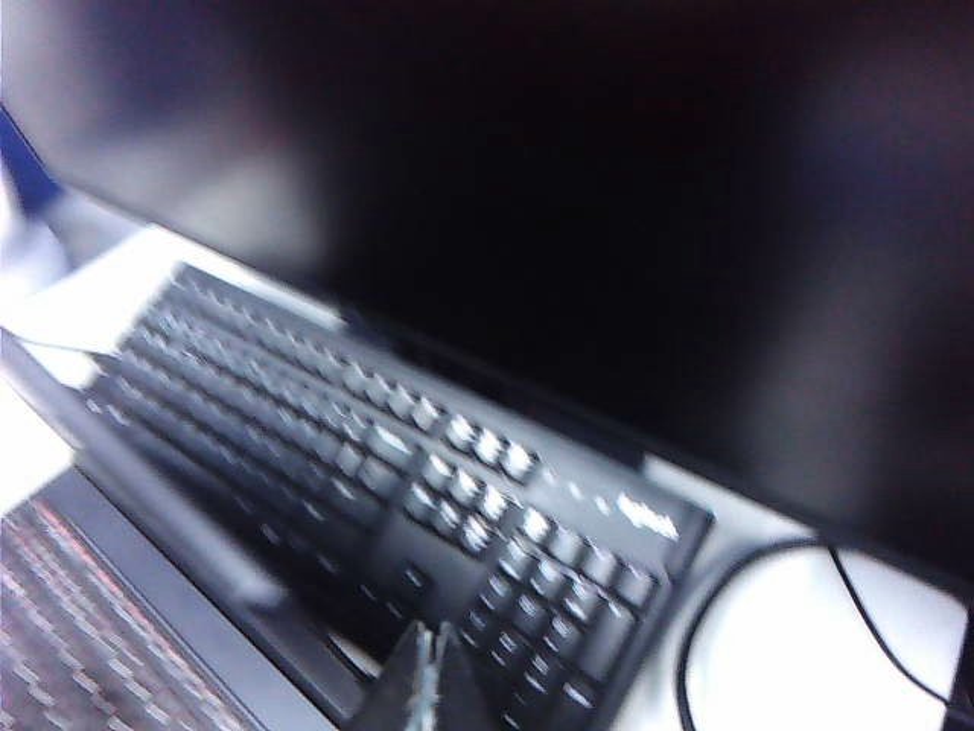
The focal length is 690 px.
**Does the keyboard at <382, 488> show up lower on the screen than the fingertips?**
No.

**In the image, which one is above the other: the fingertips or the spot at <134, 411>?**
In the image, the spot at <134, 411> is above the fingertips.

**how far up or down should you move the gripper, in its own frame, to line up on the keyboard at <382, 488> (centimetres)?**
Move the gripper 19.0 cm down.

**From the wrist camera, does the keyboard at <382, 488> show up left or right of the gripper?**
The answer is left.

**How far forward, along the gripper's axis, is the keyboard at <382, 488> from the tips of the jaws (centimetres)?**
24.1 cm along the approach axis.

